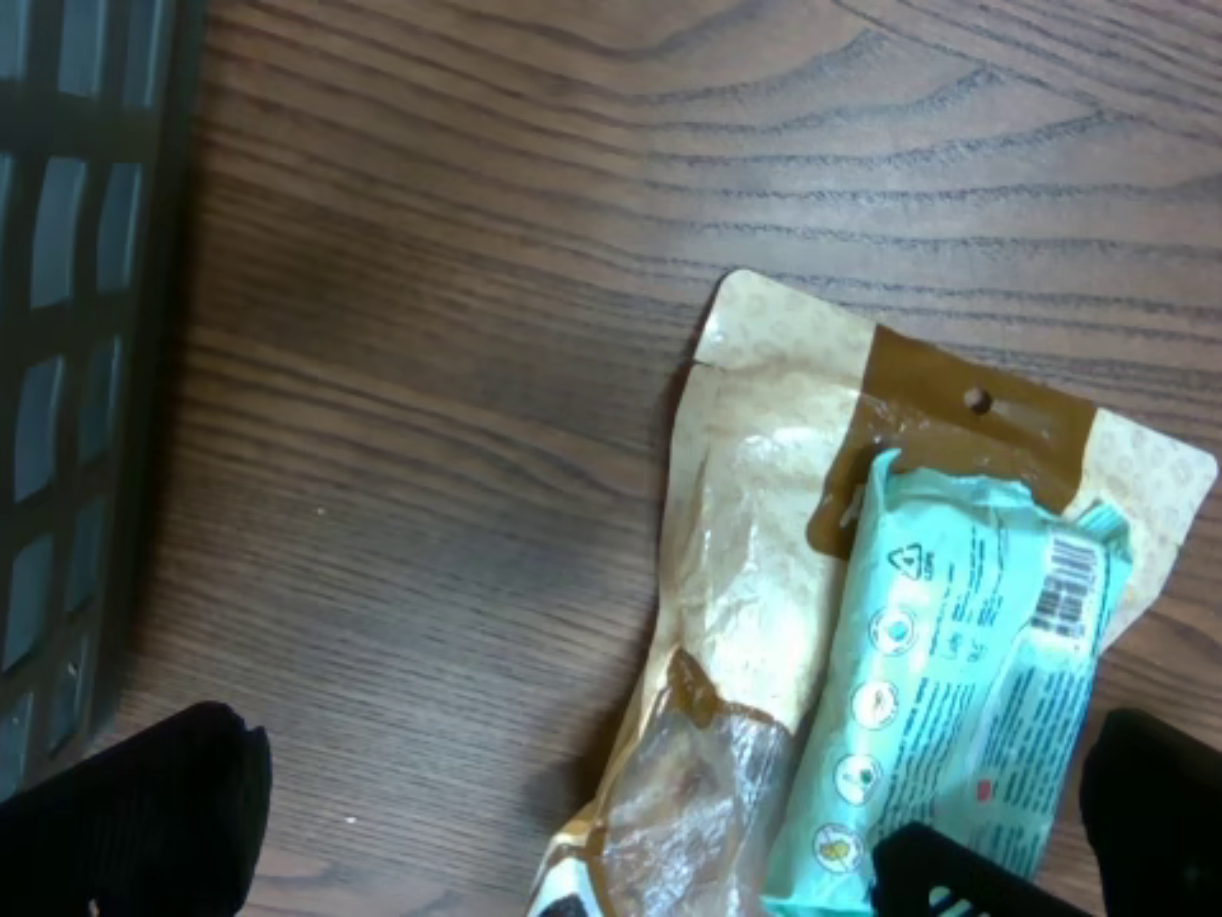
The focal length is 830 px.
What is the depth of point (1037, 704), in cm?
20.8
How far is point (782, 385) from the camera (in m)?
0.215
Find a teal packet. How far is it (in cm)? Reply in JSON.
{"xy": [986, 582], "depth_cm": 20.1}
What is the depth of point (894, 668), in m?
0.203
